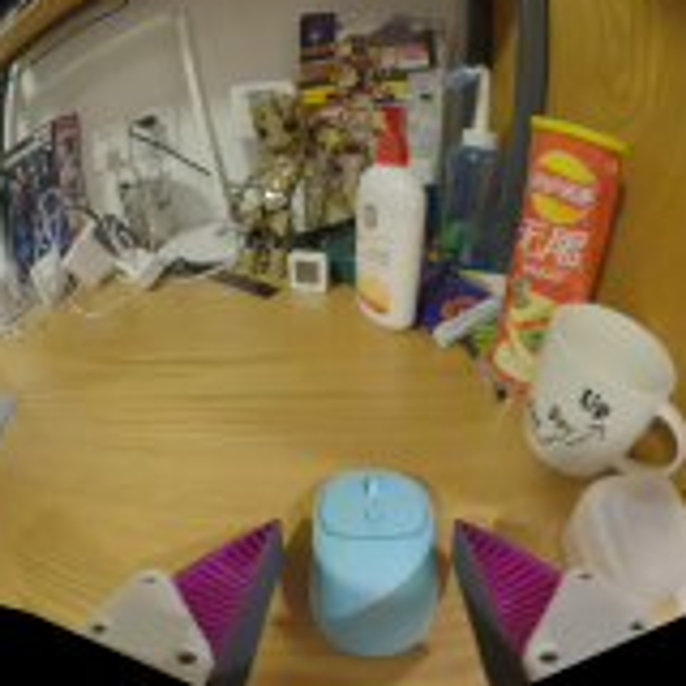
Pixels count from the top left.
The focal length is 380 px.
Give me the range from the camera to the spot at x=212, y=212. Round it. 57cm.
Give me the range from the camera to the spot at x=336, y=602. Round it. 14cm.
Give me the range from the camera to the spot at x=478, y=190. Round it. 38cm.
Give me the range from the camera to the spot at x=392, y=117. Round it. 26cm.
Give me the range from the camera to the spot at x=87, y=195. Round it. 52cm.
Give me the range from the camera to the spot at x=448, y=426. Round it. 26cm.
